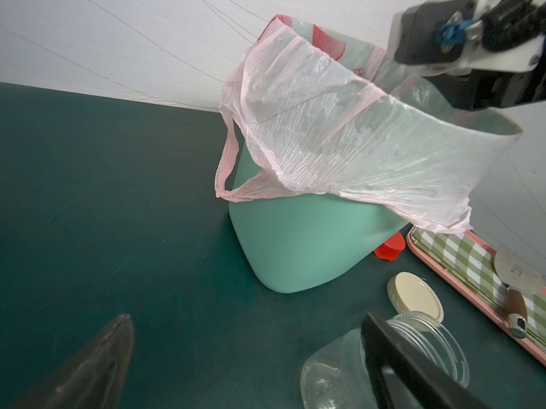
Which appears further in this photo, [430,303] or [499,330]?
[499,330]

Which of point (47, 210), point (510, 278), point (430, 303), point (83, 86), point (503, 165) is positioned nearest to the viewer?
point (47, 210)

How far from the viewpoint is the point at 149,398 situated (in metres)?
0.209

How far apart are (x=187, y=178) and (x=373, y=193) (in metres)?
0.319

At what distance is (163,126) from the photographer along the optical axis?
475mm

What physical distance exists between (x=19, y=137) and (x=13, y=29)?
18.7cm

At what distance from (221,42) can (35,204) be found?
447 millimetres

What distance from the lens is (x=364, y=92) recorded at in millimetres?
154

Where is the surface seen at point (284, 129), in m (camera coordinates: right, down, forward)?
(0.008, -0.057, 0.189)

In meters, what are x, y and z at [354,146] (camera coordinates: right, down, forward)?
(0.054, -0.037, 0.167)

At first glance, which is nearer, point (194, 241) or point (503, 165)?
point (194, 241)

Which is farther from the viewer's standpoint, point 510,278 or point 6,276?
point 510,278

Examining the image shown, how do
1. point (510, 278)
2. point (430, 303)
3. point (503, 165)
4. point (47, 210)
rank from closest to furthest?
point (47, 210) → point (430, 303) → point (510, 278) → point (503, 165)

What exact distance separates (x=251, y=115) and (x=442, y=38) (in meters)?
0.129

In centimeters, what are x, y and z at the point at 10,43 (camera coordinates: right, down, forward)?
(-46.3, -26.6, 35.3)

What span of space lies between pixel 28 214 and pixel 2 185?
0.062 metres

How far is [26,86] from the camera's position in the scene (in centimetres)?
40.0

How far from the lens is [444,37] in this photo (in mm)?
135

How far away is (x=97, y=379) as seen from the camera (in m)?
0.071

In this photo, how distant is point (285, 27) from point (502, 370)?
53.3cm

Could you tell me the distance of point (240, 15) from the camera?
47.3 centimetres

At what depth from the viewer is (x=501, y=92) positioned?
0.618 ft

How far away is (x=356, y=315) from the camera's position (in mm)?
357
